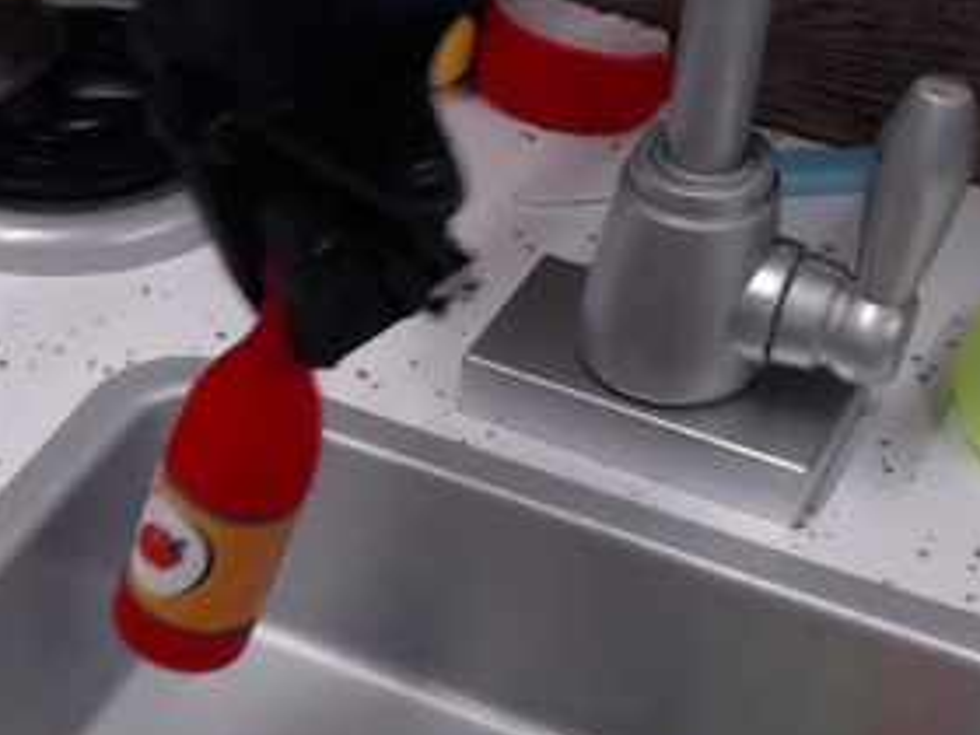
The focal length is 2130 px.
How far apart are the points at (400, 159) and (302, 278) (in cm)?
3.8
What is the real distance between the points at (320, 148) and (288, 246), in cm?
2.6
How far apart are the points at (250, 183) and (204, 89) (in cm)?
4.2
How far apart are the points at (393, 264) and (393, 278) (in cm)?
0.5
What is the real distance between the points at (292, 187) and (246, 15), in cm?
3.8
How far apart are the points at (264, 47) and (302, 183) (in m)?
0.03
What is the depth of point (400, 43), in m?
0.38
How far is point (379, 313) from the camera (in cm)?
42.0
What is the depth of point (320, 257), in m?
0.39
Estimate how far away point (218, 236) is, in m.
0.43
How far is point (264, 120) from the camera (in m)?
0.37
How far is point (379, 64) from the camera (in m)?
0.38
